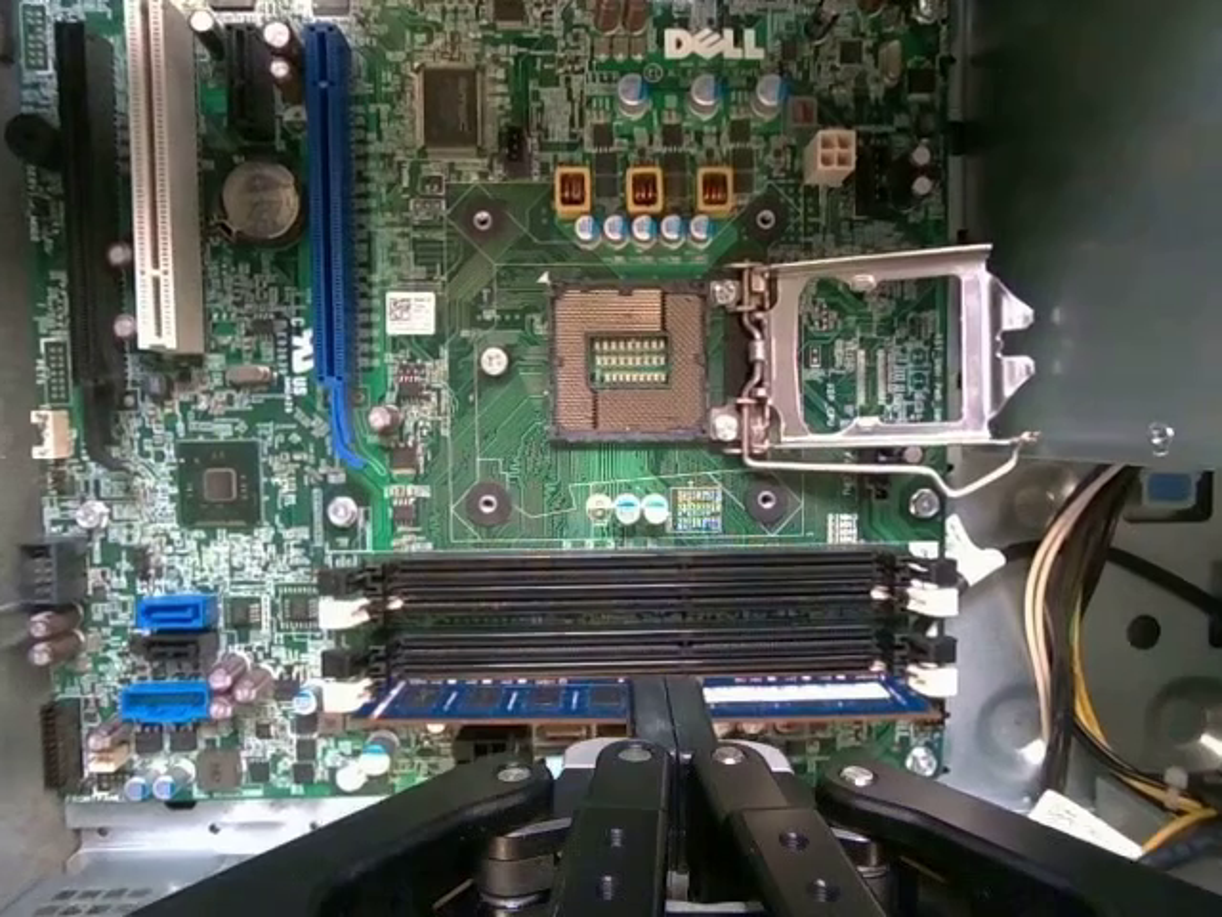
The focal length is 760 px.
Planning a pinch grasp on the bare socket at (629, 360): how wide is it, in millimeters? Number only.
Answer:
40
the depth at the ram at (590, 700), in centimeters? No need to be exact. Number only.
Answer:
19
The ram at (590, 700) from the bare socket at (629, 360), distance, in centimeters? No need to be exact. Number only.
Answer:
9
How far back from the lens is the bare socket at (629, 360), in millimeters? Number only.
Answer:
202
